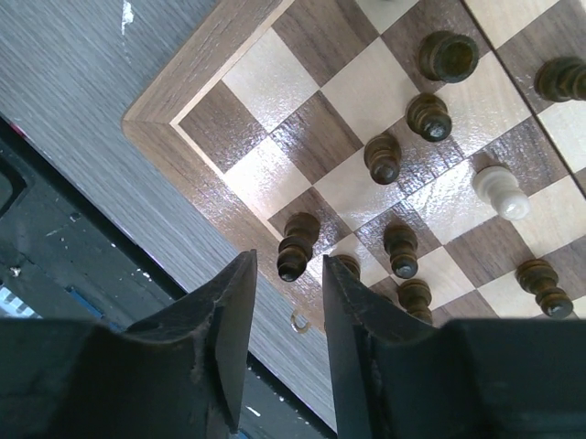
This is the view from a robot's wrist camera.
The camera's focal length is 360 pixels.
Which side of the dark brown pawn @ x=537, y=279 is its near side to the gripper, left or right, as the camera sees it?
left
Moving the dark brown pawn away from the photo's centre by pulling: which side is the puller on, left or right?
right
